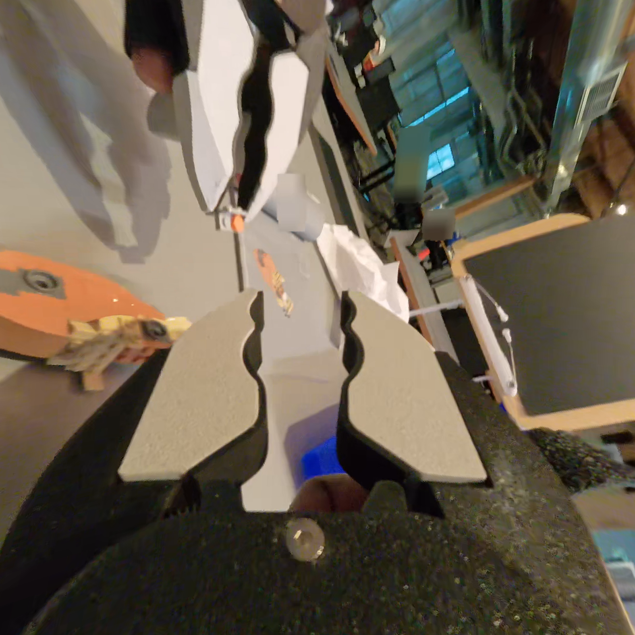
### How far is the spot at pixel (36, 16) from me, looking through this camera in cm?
From the lens, the spot at pixel (36, 16) is about 19.6 centimeters away.

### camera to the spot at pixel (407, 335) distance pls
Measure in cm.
Looking through the camera, the spot at pixel (407, 335) is about 10.1 centimeters away.

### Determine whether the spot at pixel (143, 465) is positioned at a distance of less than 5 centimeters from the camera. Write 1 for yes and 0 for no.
0

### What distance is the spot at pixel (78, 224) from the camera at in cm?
In camera coordinates, the spot at pixel (78, 224) has a depth of 17.4 centimeters.

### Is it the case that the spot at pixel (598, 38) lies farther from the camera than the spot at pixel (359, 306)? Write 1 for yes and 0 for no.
1

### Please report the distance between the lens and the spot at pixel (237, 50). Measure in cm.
The range from the camera to the spot at pixel (237, 50) is 14.4 centimeters.

